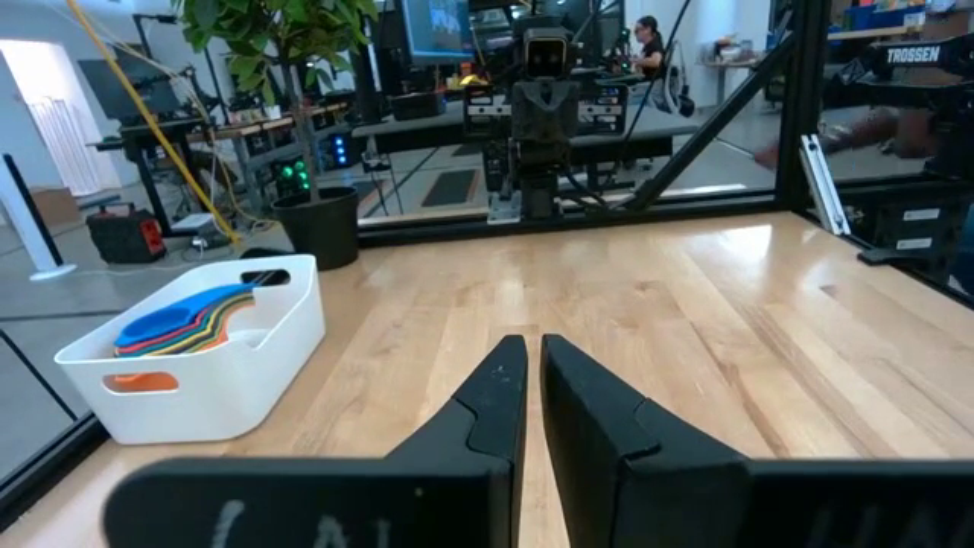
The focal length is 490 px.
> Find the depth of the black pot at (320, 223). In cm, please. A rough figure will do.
68 centimeters
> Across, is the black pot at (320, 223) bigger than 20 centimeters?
no
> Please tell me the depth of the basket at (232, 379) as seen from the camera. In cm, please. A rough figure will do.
36 centimeters
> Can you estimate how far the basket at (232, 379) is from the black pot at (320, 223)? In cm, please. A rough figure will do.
35 centimeters
